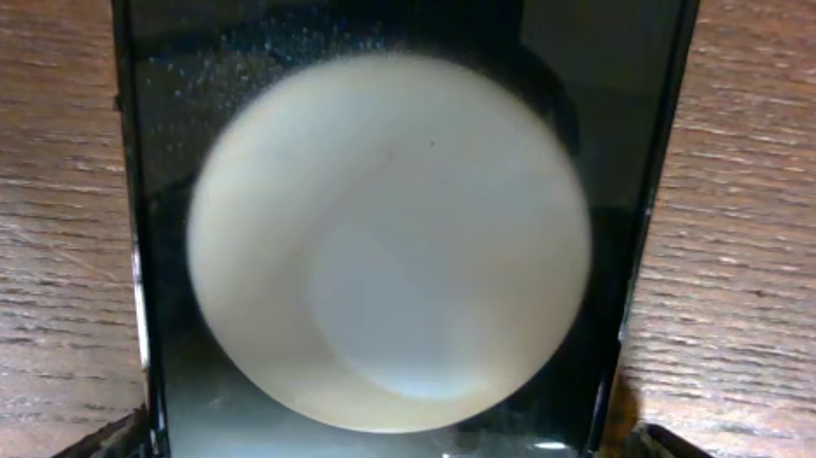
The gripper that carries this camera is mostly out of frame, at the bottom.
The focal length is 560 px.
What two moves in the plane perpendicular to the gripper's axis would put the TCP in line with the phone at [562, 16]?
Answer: Right by 2.2 cm; up by 6.8 cm
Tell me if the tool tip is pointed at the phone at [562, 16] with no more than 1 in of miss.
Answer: No
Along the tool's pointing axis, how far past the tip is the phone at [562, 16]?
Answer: Around 0.8 cm
